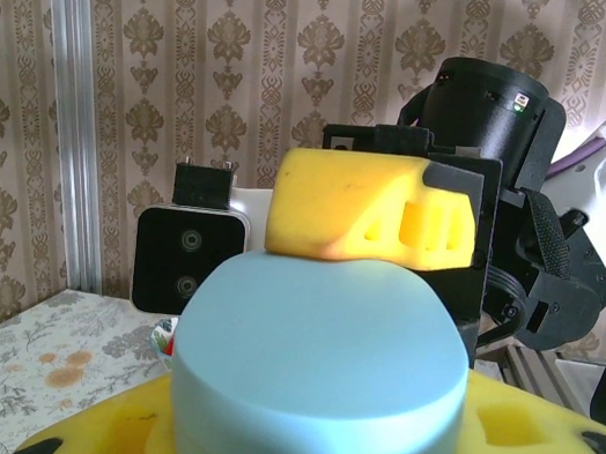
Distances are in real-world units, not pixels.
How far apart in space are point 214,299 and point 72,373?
58.0cm

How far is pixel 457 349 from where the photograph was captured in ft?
0.205

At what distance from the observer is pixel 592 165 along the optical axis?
25.8 cm

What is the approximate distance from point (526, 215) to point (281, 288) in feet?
0.647

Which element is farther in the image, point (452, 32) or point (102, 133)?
point (102, 133)

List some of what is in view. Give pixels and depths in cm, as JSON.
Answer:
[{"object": "case", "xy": [313, 347], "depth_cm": 5.8}]

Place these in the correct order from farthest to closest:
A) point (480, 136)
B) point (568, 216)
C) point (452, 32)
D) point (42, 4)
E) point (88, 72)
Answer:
point (88, 72)
point (42, 4)
point (452, 32)
point (568, 216)
point (480, 136)

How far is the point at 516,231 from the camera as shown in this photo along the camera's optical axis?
0.765 feet

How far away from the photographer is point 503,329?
0.657 ft

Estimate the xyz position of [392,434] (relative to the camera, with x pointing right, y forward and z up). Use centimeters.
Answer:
(1.0, 5.0, -2.3)

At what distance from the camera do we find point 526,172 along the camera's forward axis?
0.227m

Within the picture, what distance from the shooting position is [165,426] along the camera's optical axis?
69 mm

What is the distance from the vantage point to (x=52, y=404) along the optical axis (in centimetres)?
49.5

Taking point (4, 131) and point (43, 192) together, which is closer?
point (4, 131)

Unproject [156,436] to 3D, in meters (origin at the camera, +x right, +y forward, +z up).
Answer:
(-0.021, 0.066, -0.031)

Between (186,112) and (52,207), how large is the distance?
275mm

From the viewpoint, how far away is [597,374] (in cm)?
62.4

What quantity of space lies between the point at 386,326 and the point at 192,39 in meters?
0.714
